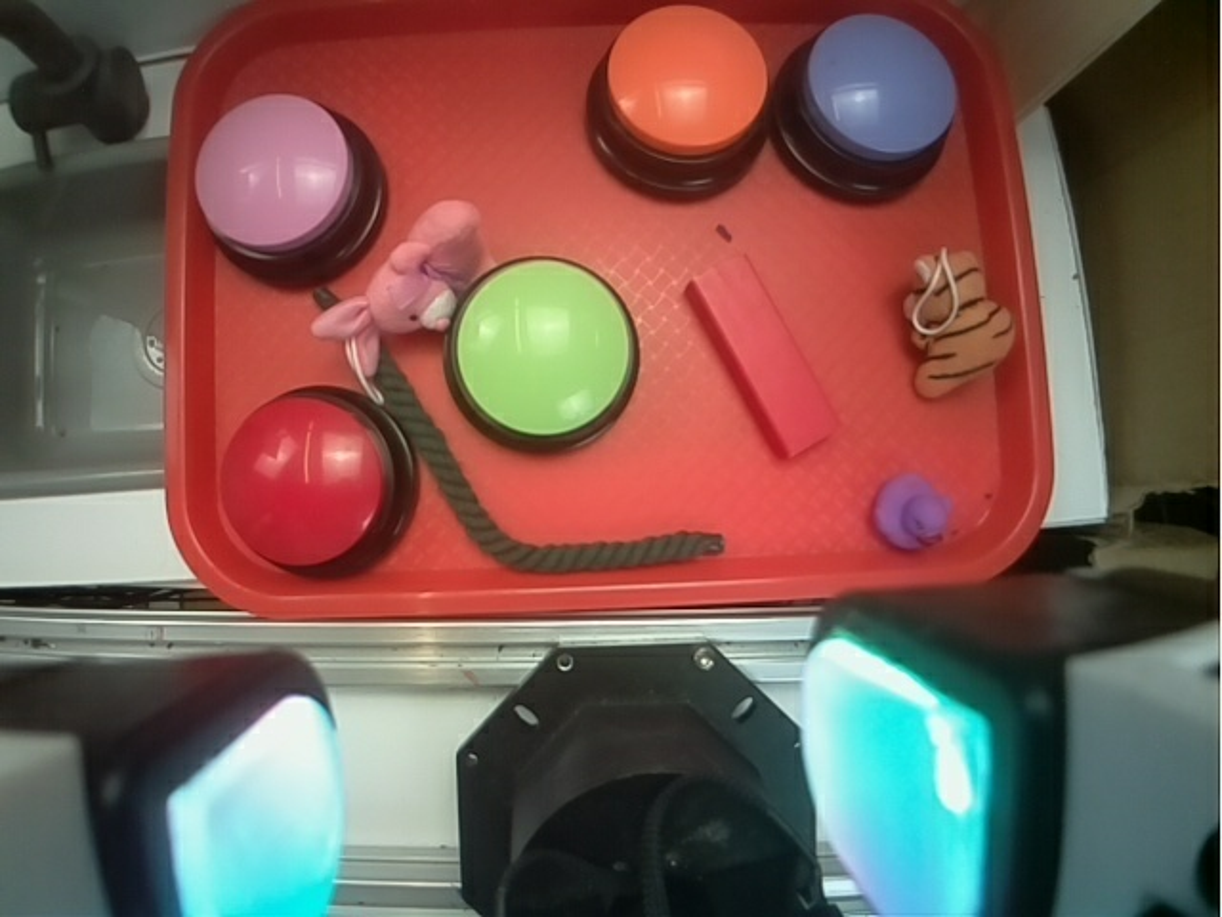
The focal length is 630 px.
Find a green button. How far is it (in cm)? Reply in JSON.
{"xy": [545, 348], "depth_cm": 27.5}
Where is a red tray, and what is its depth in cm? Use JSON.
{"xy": [571, 575], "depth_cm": 30.7}
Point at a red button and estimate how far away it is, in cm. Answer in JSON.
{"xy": [310, 478], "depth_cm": 28.4}
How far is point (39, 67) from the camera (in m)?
0.285
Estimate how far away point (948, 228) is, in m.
0.307
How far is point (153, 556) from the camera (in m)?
0.327
